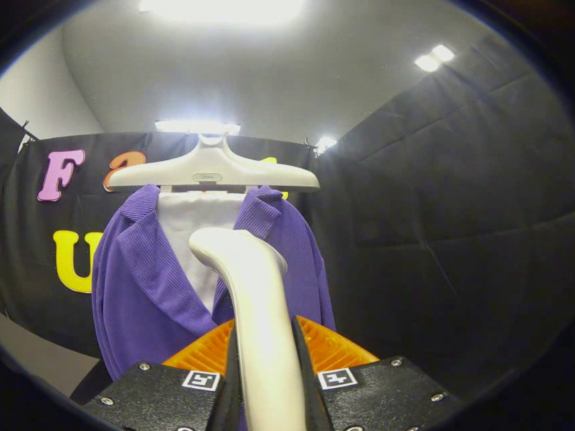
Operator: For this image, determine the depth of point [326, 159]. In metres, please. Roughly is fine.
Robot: 1.09 m
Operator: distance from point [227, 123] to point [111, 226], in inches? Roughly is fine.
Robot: 102 in
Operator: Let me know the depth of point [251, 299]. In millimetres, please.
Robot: 116 mm
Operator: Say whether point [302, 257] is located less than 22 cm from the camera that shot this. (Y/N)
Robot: N
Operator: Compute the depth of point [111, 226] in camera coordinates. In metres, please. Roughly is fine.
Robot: 0.25 m
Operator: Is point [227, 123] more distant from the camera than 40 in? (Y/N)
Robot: Y
